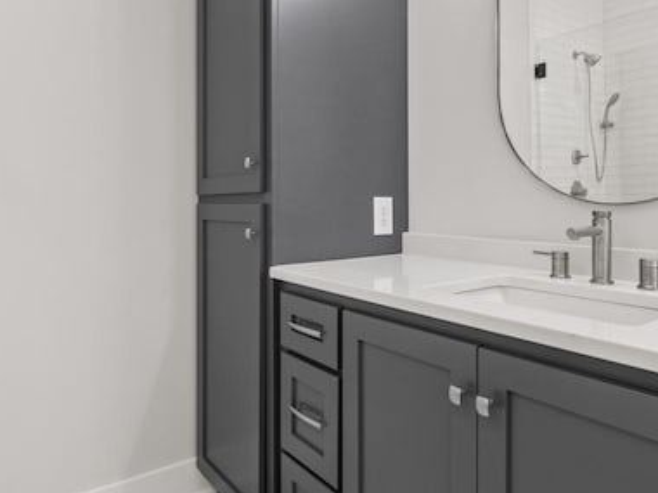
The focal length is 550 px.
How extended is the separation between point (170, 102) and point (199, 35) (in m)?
0.26

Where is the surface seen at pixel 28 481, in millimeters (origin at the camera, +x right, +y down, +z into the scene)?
(-905, 707, 1723)

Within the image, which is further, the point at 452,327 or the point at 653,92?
the point at 653,92

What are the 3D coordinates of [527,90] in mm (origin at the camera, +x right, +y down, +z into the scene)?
(550, -434, 1493)

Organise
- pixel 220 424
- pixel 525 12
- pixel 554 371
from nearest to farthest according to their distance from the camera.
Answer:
pixel 554 371, pixel 525 12, pixel 220 424

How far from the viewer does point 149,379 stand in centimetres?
192

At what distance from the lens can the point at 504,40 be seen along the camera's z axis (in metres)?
1.54

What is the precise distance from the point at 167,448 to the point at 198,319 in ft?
1.49

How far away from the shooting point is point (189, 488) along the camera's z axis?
200 centimetres

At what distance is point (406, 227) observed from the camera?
189cm

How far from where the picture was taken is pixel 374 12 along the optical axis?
1.76 m

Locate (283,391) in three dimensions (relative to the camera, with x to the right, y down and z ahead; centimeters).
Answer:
(-12, 39, 150)

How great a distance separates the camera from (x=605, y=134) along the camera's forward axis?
4.35 feet

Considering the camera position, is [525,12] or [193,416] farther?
[193,416]

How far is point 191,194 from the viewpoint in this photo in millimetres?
1971

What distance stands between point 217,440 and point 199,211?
0.77m

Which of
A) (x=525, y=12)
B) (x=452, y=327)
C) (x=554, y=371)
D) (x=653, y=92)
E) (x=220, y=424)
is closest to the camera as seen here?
(x=554, y=371)

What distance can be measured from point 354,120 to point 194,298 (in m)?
0.86

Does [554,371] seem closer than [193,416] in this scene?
Yes

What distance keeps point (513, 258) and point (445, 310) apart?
624mm

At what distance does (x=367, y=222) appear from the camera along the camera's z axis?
1765 millimetres

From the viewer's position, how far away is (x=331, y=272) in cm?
143

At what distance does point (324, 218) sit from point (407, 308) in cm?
63
